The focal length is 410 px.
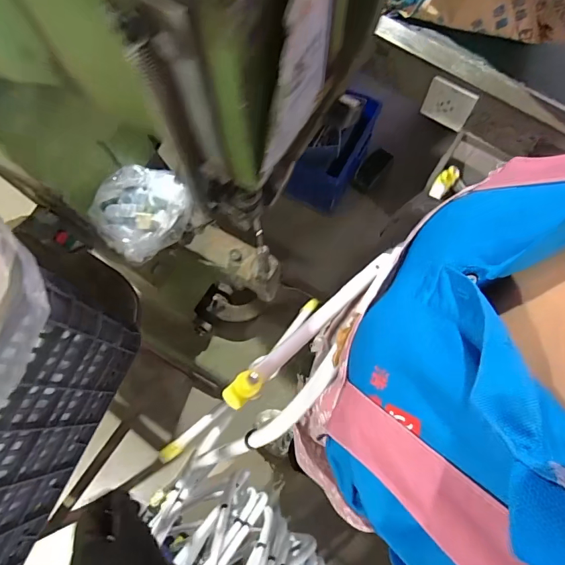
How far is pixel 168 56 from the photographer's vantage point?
15.9cm

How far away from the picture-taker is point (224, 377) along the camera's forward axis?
53.90 inches

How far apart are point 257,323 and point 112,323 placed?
74.2cm

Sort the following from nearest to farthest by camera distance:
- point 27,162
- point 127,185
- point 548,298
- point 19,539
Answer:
1. point 548,298
2. point 27,162
3. point 127,185
4. point 19,539

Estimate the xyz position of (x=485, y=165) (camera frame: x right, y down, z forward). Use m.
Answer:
(0.796, -0.459, 1.613)

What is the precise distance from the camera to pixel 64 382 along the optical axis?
1.974ft

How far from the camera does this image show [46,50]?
235 mm

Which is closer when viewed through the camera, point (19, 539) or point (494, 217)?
point (494, 217)

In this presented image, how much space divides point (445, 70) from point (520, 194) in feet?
2.00

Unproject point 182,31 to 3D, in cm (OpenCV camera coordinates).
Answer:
(-3.6, -9.1, 14.9)

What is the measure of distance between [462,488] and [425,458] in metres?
0.02

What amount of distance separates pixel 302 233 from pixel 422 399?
1.44 meters

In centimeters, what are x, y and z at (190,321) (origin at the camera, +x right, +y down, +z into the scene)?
(-30.7, 13.1, 136.8)

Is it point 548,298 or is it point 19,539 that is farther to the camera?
point 19,539

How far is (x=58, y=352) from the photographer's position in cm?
55.4

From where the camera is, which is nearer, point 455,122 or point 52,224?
point 52,224

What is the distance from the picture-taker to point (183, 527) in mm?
1077

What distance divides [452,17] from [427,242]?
0.71 meters

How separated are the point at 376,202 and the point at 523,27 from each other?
1.03m

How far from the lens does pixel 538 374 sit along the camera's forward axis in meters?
0.20

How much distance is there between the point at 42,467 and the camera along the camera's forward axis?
643mm

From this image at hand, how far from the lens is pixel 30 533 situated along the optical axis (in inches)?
27.32

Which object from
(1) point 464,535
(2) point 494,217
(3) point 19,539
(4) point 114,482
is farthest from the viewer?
(4) point 114,482
